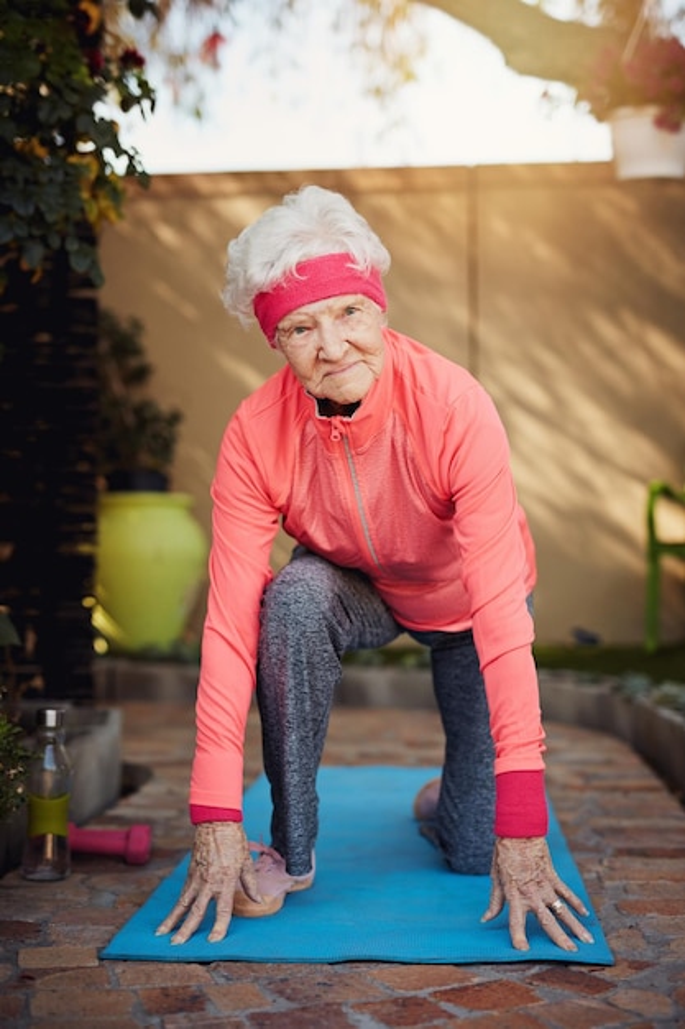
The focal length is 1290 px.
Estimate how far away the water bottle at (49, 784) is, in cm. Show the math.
Edges: (48, 708), (45, 881)
Actual span ≈ 33.5 cm
Span in pixels = √((48 − 45)² + (881 − 708)²) = 173 px
Distance = focal length × actual span / span in pixels = 1290 × 33.5 / 173 = 249.8 cm
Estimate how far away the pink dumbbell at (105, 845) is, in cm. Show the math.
Edges: (68, 844), (151, 844)
Actual span ≈ 16.8 cm
Span in pixels = 151 − 68 = 83 px
Distance = focal length × actual span / span in pixels = 1290 × 16.8 / 83 = 261.1 cm
